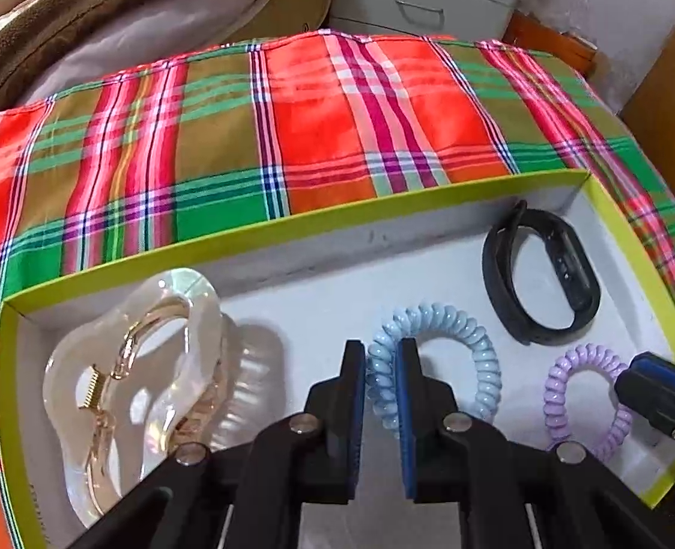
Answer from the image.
The depth of the surface at (263, 142) is 17.3 cm.
The surface at (104, 306) and the surface at (463, 232) differ in depth, and the closer of them is the surface at (104, 306).
From the camera's viewpoint, the farther of the surface at (102, 475) and the surface at (92, 210) is the surface at (92, 210).
From where the picture was taken, the surface at (432, 355) is about 13.8 cm away.
The camera sees the surface at (133, 124) at a depth of 18.0 cm.
The segment joining the surface at (463, 232) and the surface at (432, 355) has a length of 5.9 cm.
The direct distance between the surface at (133, 124) and the surface at (102, 475) works out to 18.1 cm.
